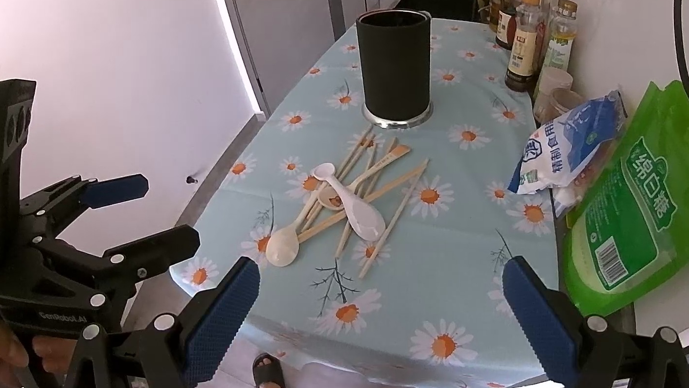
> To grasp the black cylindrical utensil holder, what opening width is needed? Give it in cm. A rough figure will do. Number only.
10
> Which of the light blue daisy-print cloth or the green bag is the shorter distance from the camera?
green bag
